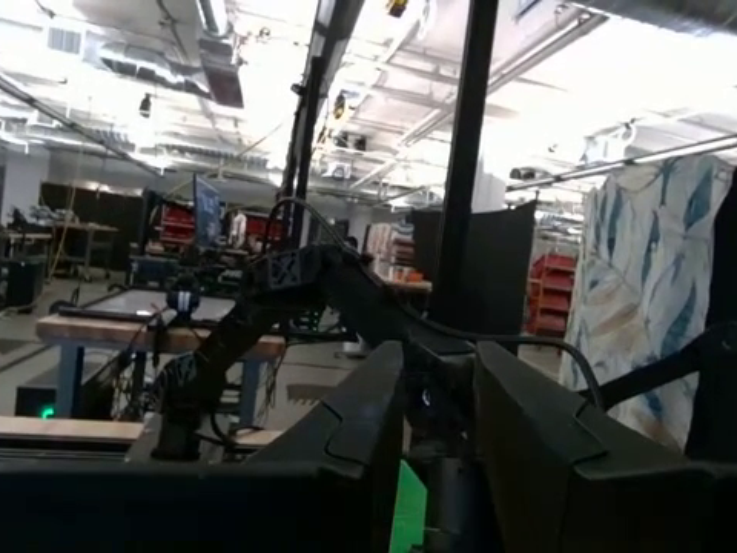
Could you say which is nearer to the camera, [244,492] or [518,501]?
[244,492]

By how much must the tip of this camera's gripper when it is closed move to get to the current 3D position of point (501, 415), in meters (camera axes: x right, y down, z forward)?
(0.005, 0.003, -0.029)

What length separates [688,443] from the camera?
5.839 feet

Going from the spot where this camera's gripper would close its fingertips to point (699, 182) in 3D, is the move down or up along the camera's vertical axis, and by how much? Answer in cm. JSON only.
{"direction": "up", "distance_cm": 38.0}

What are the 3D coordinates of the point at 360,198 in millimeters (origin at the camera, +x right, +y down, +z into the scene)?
(-85, -854, 5515)

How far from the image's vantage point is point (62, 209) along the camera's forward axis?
534.1 centimetres

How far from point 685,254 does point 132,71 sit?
5.076 m

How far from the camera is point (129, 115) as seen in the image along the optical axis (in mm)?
5353

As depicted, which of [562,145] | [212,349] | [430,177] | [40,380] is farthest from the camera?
[430,177]

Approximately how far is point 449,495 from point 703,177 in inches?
77.23

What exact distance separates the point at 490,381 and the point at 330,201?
5.554 m

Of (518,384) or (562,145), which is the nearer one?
(518,384)

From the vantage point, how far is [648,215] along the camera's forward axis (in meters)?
2.040

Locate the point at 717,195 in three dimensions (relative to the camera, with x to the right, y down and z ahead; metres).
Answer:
(1.267, -0.293, 1.717)

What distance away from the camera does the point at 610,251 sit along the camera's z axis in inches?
89.32

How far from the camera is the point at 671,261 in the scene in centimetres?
188.3

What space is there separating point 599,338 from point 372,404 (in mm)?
2478

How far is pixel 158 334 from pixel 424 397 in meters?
1.472

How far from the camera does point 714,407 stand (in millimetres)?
1681

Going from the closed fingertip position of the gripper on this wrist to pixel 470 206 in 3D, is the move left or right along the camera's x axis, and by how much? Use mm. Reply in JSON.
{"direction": "right", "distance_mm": 138}

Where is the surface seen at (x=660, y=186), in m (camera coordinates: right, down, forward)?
(1.222, -0.375, 1.996)

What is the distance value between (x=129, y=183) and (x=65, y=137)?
29.43 inches

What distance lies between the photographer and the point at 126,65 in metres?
4.940

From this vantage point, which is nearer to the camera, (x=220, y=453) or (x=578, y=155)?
(x=220, y=453)

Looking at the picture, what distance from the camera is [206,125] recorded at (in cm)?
547.8

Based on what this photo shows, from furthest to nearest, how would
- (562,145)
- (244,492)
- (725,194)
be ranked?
(562,145), (725,194), (244,492)

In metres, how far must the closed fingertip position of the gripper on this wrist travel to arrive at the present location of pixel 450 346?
0.282
